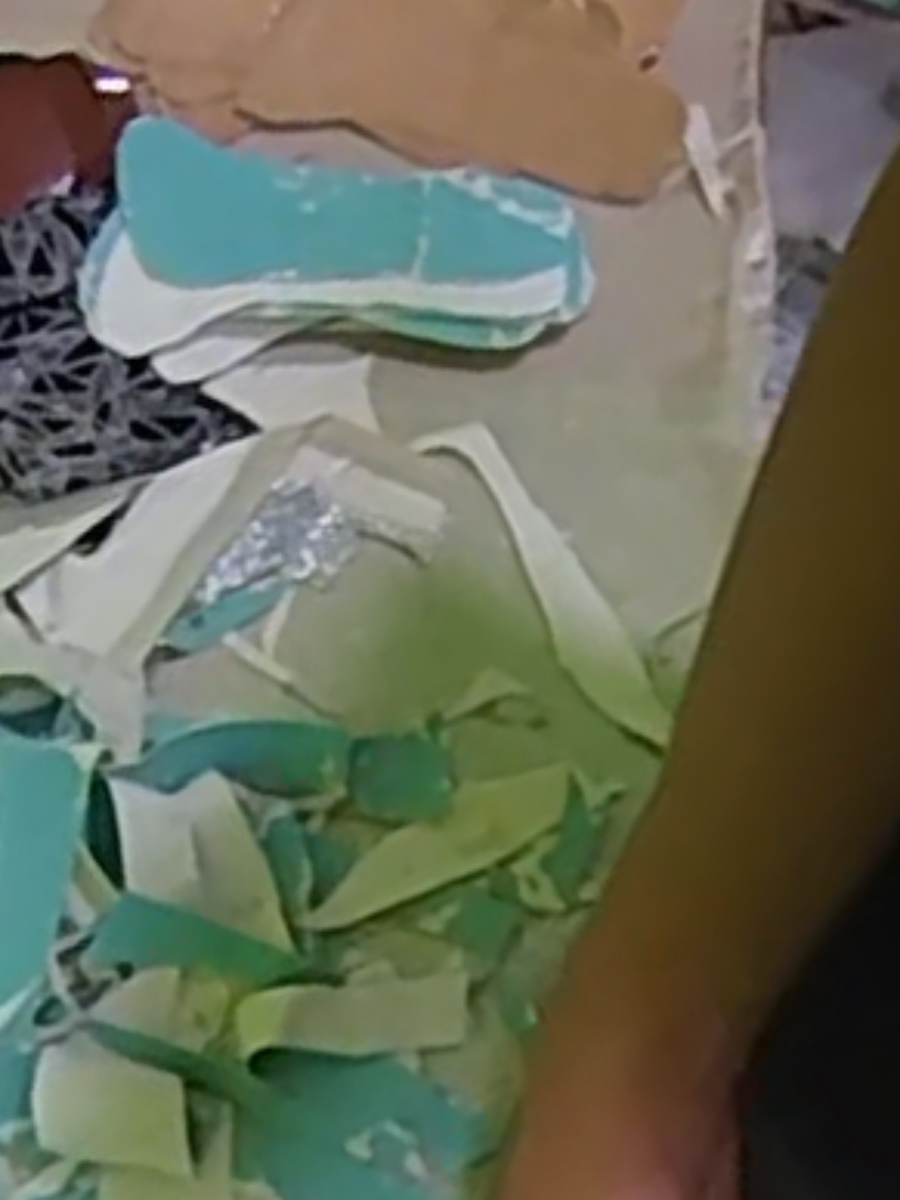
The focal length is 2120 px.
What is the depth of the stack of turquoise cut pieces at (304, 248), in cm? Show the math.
Edges: (98, 231), (582, 315)
Physical span ≈ 17.8 cm
Apparent span = √((582 − 98)² + (315 − 231)²) = 491 px
Depth = focal length × physical span ÷ apparent span = 2120 × 17.8 ÷ 491 = 76.9 cm
